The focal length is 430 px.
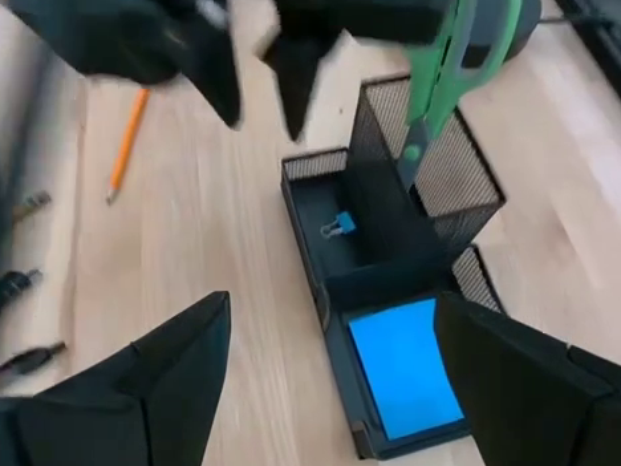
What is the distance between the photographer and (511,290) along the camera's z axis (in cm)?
32.1

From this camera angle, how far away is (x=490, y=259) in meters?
0.33

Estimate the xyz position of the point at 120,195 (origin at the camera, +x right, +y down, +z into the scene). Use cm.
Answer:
(-15.2, -3.0, 33.4)

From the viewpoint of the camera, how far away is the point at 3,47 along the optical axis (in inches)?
15.62

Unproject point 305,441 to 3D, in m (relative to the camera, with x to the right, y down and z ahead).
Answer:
(-0.003, 0.130, 0.266)

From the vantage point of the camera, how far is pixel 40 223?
0.32 meters

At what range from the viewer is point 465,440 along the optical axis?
272 mm

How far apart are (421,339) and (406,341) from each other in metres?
0.01

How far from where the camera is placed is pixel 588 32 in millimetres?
439

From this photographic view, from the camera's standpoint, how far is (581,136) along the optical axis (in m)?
0.39

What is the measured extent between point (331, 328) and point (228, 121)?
151mm

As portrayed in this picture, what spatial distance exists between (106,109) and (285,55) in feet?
0.87

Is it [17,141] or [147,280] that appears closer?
[147,280]

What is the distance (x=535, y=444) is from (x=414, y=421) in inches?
8.44

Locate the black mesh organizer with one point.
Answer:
[311, 254]

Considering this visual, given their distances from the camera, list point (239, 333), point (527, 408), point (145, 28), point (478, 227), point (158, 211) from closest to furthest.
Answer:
point (527, 408) < point (145, 28) < point (478, 227) < point (239, 333) < point (158, 211)

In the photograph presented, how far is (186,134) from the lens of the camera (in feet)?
1.20

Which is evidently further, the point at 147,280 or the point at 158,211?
the point at 158,211
